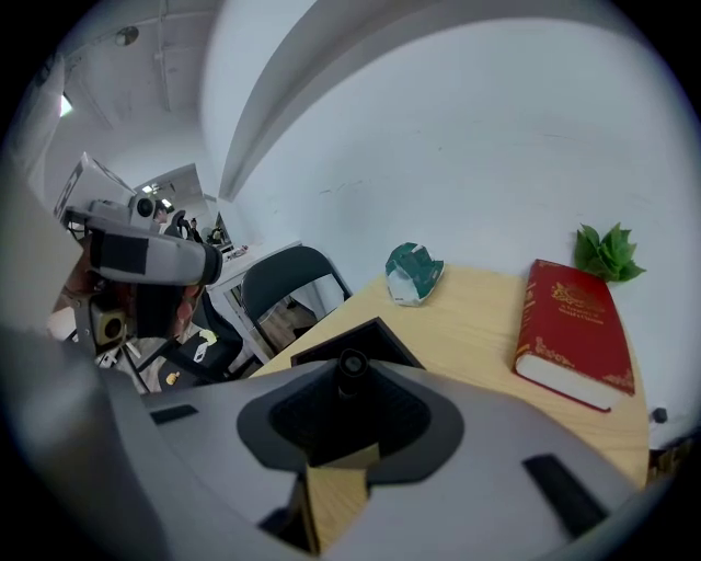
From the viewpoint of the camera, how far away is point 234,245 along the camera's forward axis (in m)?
2.321

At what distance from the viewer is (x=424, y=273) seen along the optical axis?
1.047ft

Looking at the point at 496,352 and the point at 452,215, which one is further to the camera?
the point at 452,215

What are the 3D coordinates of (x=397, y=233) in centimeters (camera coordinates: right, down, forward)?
(14.1, -14.5, 50.5)

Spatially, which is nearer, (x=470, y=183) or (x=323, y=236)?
(x=470, y=183)

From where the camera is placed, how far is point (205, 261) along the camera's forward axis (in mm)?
76

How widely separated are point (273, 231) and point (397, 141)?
117.4 centimetres

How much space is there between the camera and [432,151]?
313mm

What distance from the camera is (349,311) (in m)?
0.361

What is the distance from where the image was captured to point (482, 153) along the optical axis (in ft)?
0.797

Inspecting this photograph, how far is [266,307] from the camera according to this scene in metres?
0.637

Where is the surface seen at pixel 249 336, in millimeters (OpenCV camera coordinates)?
(-615, 341, 857)

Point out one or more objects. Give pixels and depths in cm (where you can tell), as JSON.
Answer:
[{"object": "small green plant", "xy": [606, 251]}, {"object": "pen holder", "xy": [360, 335], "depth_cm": 14.5}]

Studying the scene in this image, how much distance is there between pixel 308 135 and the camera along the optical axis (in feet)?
1.722

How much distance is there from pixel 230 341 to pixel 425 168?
1.167 metres

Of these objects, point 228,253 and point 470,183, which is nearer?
point 470,183

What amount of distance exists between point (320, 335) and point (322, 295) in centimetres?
86.5

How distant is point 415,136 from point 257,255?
3.128 ft
